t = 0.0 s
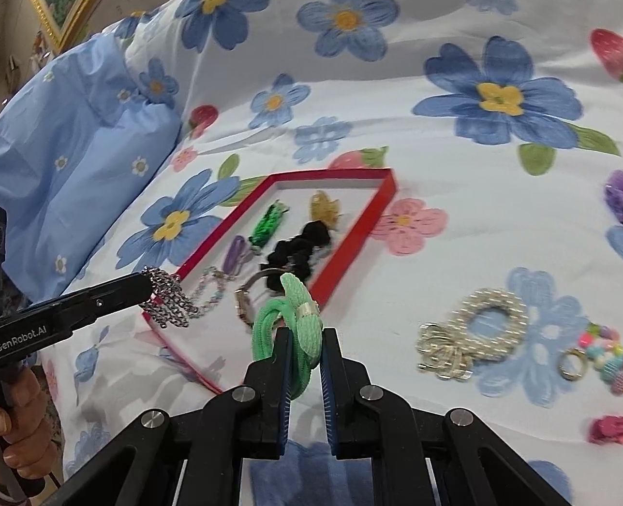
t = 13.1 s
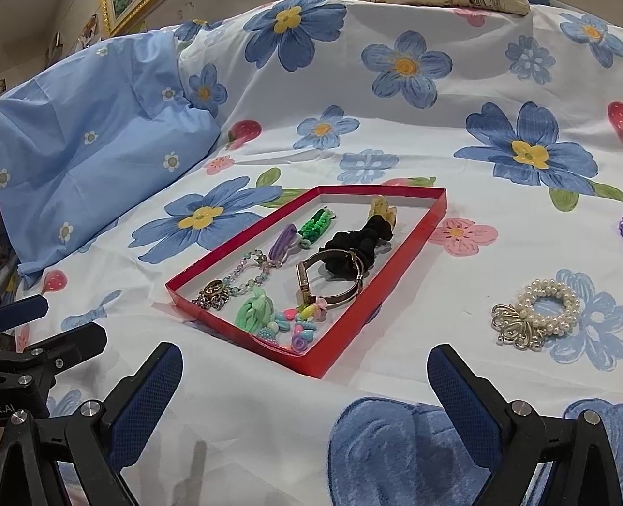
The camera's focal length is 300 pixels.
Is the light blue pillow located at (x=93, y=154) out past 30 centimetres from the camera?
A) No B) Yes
B)
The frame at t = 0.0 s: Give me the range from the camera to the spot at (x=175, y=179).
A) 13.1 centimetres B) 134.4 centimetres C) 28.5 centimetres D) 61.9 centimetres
D)
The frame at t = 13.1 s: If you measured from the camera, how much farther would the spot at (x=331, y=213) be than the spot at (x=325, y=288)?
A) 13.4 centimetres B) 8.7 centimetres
A)
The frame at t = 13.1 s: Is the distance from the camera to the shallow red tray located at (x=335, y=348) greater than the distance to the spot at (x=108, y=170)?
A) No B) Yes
A)
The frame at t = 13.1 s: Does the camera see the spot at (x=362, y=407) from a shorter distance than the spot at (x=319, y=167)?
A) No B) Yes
B)
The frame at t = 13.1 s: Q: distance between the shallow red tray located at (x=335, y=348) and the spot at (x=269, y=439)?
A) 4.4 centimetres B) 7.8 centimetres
B)
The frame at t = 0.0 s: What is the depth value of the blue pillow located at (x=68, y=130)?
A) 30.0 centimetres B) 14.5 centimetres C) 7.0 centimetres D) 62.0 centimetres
D)
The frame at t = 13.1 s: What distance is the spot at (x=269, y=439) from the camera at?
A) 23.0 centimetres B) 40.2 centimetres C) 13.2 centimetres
C)
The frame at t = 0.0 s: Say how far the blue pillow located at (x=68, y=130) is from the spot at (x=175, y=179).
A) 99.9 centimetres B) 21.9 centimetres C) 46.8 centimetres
C)
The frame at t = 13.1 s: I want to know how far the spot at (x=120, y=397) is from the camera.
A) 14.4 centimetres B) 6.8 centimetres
B)
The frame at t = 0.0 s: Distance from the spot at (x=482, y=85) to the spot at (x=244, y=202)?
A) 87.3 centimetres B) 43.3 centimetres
B)
